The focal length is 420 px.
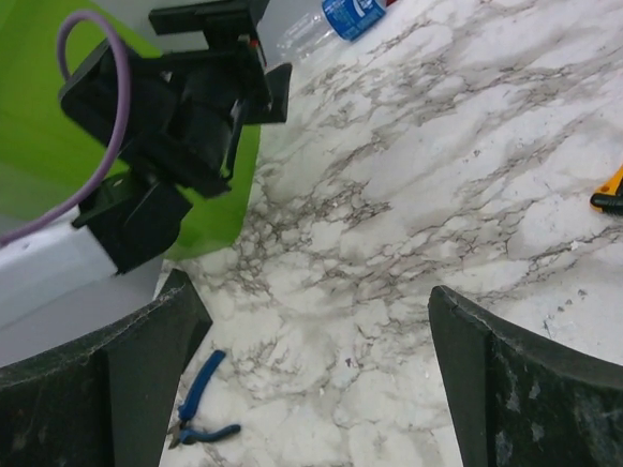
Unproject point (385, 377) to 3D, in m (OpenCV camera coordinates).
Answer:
(0.070, 0.136, 0.391)

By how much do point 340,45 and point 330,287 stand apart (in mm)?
393

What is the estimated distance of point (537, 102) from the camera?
376 millimetres

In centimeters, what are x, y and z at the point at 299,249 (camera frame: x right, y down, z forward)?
(-1.5, 2.0, 55.0)

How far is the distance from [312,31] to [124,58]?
435mm

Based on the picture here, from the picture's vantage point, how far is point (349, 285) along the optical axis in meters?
0.464

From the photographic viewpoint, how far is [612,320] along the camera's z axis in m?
0.277

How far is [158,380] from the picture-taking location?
0.119 metres

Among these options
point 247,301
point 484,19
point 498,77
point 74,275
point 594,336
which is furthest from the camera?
point 247,301

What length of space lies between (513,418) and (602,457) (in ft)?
0.077

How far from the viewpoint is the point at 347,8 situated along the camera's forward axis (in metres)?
0.584

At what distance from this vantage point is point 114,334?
0.101 metres

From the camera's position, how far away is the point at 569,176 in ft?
1.090

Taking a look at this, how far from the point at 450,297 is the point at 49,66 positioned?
547 mm

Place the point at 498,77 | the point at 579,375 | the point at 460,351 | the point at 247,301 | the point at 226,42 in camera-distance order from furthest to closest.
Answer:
the point at 247,301 > the point at 498,77 > the point at 226,42 > the point at 460,351 > the point at 579,375

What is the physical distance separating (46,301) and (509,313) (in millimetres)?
363

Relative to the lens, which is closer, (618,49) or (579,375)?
(579,375)

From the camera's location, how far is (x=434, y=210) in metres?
0.417

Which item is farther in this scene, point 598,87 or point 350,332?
point 350,332

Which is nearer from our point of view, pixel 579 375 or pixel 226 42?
pixel 579 375

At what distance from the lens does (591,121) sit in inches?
13.17

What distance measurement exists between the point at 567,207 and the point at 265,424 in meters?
0.387

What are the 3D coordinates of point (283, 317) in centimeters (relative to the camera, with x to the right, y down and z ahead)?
(-3.4, 10.5, 52.4)
